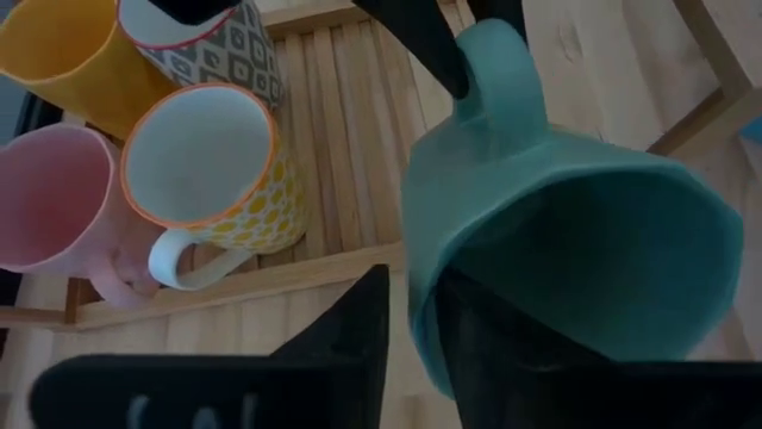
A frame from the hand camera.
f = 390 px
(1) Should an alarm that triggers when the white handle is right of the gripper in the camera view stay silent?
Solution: yes
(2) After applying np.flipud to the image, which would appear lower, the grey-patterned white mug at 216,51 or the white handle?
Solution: the grey-patterned white mug
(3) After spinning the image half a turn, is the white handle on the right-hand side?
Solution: yes
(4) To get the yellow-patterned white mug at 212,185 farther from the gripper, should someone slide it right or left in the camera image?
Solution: left
